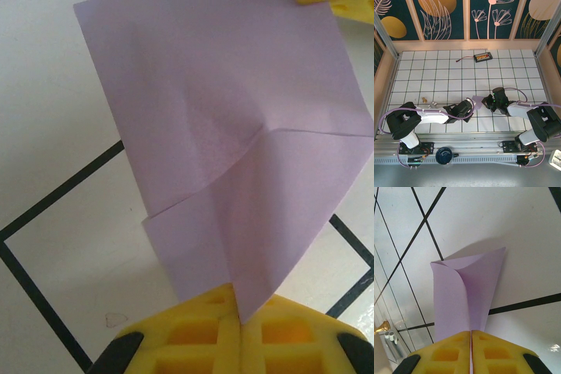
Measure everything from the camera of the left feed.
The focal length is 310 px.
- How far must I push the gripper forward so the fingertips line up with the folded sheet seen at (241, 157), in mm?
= 44
